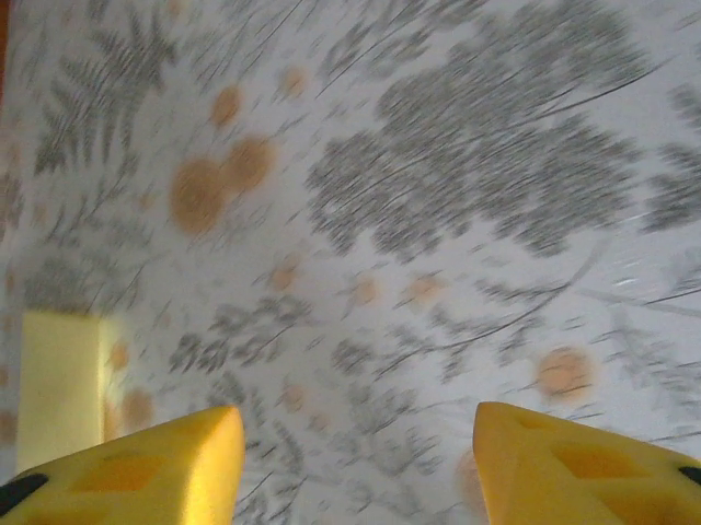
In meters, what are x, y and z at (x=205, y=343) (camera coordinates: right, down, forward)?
(-0.087, 0.048, 0.249)

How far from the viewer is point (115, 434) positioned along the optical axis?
11.00 inches

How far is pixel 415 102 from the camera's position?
199mm

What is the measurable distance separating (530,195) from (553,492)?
141mm

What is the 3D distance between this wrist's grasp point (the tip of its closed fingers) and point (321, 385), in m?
0.128

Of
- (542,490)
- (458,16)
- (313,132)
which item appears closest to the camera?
(542,490)

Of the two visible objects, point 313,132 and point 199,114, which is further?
point 199,114

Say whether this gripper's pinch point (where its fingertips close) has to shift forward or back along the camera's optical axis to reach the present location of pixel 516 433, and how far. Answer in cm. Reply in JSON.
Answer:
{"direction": "back", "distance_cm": 1.9}

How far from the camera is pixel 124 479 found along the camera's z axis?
7.2cm

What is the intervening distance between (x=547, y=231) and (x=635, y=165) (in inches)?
1.57

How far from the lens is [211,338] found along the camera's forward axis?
24.7 centimetres

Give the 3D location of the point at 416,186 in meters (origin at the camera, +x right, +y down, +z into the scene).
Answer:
(0.029, -0.035, 0.198)

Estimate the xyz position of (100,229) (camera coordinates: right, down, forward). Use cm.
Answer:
(-17.3, -2.3, 28.9)

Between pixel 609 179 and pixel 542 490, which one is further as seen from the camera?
pixel 609 179

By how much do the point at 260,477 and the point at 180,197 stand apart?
0.553 ft

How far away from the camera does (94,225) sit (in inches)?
11.48

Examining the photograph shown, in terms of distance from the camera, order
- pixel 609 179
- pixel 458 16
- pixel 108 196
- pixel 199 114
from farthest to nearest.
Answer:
pixel 108 196 → pixel 199 114 → pixel 458 16 → pixel 609 179

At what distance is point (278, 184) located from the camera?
230 millimetres

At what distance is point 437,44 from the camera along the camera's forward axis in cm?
19.5

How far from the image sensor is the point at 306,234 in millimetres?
222

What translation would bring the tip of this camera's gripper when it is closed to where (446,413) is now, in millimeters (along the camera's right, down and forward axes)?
(40, 32, 98)

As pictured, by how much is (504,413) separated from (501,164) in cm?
12.8

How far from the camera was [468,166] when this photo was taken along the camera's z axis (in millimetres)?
189

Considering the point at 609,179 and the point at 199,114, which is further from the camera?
the point at 199,114

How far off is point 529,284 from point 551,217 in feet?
0.096

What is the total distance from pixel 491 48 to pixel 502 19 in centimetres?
1.3

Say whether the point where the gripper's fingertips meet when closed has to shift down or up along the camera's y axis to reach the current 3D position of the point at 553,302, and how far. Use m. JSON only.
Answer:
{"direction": "up", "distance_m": 0.019}
